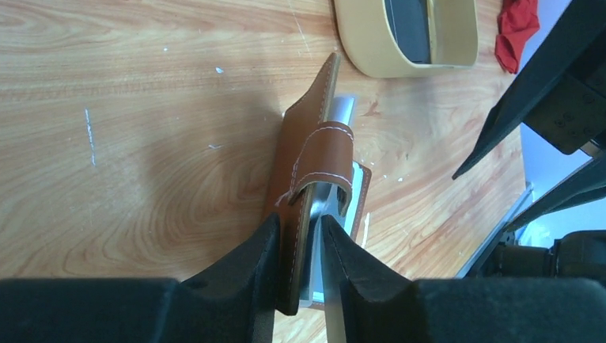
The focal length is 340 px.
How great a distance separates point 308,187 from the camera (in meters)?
0.129

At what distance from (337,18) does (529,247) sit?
419 mm

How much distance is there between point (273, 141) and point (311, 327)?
0.122 meters

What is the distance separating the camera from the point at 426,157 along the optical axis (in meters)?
0.349

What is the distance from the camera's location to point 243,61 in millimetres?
189

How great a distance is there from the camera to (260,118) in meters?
0.196

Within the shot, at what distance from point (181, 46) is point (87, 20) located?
3.9cm

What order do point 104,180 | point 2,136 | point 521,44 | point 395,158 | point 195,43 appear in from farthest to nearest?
point 521,44
point 395,158
point 195,43
point 104,180
point 2,136

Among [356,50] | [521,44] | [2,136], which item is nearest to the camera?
[2,136]

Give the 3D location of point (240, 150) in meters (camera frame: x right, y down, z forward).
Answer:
(-0.034, -0.012, 0.185)

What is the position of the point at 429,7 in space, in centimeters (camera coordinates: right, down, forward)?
(13.5, -17.5, 36.5)

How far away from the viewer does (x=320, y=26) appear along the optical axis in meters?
0.238

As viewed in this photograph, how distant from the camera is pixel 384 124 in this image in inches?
11.58

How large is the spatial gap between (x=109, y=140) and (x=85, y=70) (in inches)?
1.12

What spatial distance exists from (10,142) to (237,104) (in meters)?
0.098

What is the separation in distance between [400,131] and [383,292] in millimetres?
264

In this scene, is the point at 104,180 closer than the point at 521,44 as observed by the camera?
Yes

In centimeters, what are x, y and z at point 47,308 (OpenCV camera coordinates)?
(-2.5, 1.3, 3.2)

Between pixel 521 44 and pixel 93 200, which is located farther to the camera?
pixel 521 44

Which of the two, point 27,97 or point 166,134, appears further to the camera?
point 166,134

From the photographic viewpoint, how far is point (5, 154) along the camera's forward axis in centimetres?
11.6

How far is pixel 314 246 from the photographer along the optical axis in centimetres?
13.2

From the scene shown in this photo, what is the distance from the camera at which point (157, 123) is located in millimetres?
154
